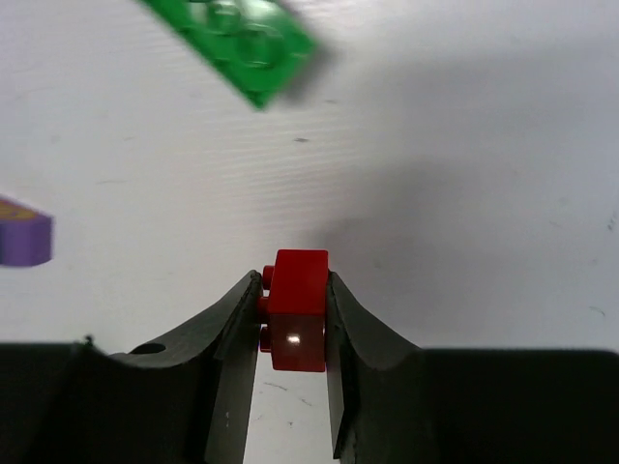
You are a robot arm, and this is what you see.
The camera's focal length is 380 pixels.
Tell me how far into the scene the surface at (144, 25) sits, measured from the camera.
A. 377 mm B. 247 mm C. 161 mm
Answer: C
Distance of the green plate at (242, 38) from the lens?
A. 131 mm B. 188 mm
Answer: A
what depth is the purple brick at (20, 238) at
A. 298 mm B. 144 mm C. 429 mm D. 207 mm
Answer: D
